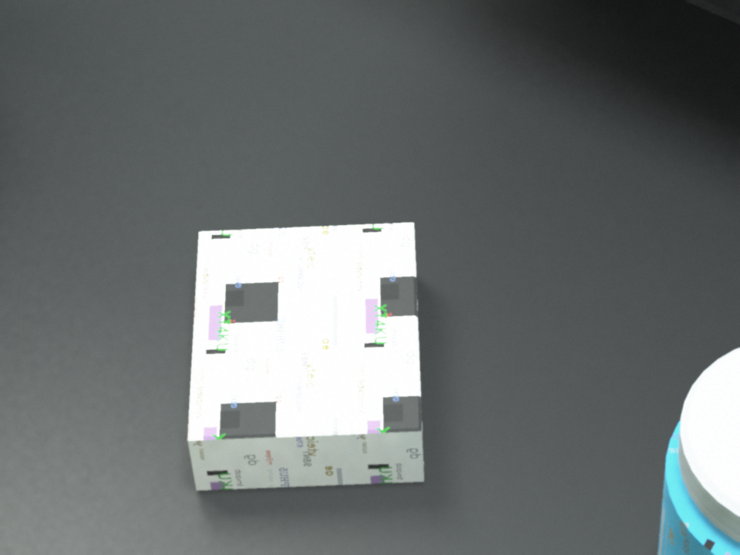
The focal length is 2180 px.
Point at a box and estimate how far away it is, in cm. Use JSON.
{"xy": [306, 358], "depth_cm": 70.4}
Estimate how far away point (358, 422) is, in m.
0.685
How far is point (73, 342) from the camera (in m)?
0.750
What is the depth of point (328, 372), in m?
0.700
